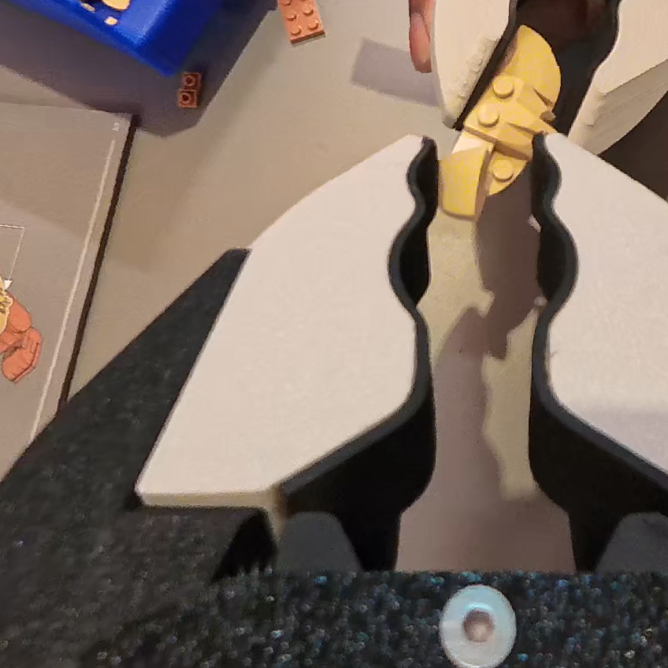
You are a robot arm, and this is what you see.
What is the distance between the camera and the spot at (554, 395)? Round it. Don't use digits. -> Seven centimetres
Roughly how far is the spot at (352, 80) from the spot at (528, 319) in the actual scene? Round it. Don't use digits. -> Thirteen centimetres
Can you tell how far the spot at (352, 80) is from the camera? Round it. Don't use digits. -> Twenty-eight centimetres
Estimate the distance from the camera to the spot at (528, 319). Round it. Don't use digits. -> Twenty-five centimetres
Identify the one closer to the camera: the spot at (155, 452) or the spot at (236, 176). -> The spot at (155, 452)
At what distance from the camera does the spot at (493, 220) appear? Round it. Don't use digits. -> Twenty-six centimetres
